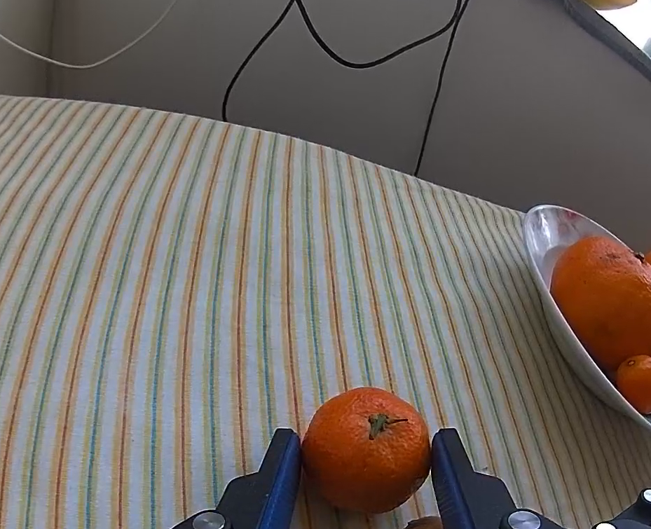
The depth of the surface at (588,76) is 39.8 cm.
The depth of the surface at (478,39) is 37.9 cm.
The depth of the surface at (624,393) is 15.2 cm.
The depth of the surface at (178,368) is 13.0 cm.
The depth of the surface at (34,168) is 17.0 cm.
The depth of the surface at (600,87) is 40.7 cm.
